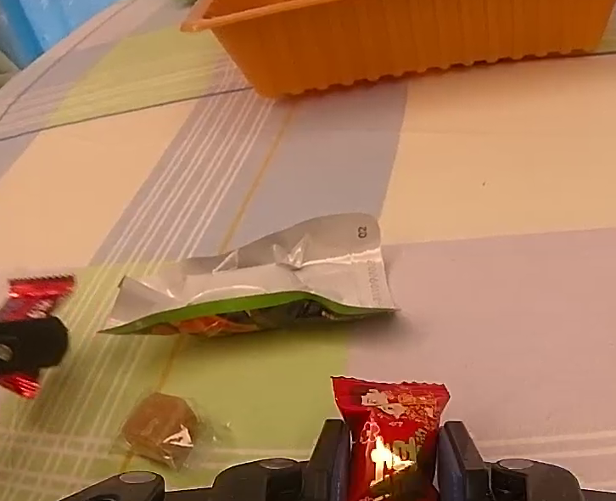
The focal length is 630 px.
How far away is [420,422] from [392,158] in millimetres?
201

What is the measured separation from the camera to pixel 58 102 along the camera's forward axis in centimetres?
52.3

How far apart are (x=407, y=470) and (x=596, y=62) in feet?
1.04

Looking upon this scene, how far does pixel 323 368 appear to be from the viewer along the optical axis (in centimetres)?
22.5

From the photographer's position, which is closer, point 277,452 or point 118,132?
point 277,452

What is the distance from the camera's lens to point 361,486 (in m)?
0.13

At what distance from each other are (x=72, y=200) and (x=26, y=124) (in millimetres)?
183

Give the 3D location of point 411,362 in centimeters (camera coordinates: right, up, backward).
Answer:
(3.6, -3.9, -21.7)

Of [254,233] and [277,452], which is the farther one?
[254,233]

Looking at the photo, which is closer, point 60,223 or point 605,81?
point 605,81

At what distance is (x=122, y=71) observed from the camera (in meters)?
0.53

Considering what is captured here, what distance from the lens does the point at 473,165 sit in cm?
29.7

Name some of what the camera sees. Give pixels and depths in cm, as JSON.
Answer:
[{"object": "bright red candy", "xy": [394, 419], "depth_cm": 14.0}, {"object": "small brown wrapped sweet", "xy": [162, 426], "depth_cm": 20.6}]

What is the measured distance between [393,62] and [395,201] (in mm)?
121

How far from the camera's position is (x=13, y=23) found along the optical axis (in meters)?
1.37

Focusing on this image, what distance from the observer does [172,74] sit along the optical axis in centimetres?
49.2

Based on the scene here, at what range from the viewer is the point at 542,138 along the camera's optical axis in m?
0.30

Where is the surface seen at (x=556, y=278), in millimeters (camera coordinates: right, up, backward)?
(94, -10, -229)
